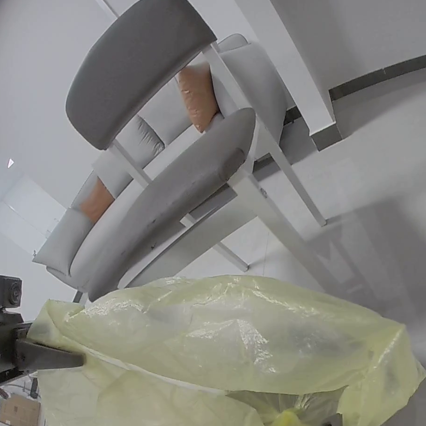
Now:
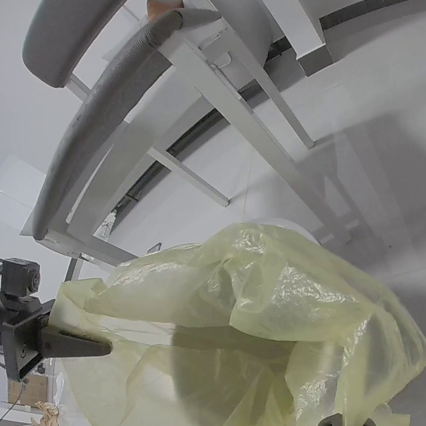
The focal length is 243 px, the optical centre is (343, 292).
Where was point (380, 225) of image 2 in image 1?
[383, 303]
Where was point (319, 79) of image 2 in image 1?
[329, 155]
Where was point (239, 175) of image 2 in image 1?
[257, 242]
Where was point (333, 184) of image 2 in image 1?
[343, 262]
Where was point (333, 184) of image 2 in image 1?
[343, 263]
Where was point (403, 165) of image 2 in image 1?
[403, 249]
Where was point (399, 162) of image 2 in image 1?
[399, 246]
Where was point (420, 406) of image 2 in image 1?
out of view
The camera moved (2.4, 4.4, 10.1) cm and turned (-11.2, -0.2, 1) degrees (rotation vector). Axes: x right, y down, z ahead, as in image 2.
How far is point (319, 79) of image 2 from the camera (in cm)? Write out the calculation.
Match in image 1: (329, 155)
Lens distortion: too large to triangulate
Depth by eye ≈ 79.7 cm
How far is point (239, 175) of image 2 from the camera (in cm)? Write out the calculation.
Match in image 1: (257, 242)
Lens distortion: too large to triangulate
Depth by eye ≈ 76.6 cm
